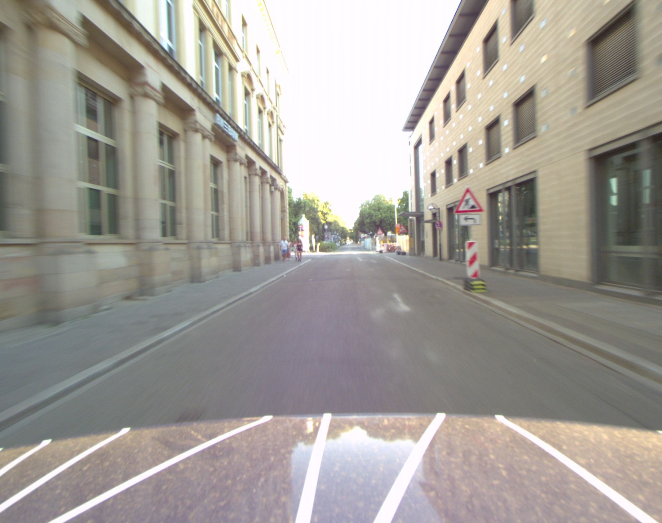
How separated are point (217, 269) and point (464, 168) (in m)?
13.1

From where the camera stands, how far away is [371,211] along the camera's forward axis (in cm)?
7377

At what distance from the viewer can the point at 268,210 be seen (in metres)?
23.0

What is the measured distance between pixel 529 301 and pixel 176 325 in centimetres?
807

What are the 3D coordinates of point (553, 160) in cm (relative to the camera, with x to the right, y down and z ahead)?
(618, -282, 931)

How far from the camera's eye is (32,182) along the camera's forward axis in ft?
20.7

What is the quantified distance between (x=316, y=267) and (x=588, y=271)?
49.1 feet

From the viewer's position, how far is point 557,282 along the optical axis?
9.45 m

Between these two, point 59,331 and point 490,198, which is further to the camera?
point 490,198

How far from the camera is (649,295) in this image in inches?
260

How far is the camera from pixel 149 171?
9.28m

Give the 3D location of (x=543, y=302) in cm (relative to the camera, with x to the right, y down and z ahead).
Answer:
(500, 95, 801)

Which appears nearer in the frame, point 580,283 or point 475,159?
point 580,283

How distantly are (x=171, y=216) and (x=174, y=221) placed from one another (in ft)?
0.63

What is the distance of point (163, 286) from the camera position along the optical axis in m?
9.74

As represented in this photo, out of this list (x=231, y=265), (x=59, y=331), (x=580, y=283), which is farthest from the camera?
(x=231, y=265)

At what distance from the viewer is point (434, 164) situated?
2221 cm

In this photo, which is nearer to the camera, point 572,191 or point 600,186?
point 600,186

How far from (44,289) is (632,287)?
1260 centimetres

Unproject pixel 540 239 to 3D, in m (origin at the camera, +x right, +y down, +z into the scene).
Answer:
(6.30, -0.68, 10.14)

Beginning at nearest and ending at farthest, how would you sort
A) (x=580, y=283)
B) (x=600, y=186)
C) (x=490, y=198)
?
(x=600, y=186) < (x=580, y=283) < (x=490, y=198)

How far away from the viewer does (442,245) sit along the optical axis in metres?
21.0

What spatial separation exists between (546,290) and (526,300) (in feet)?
5.65
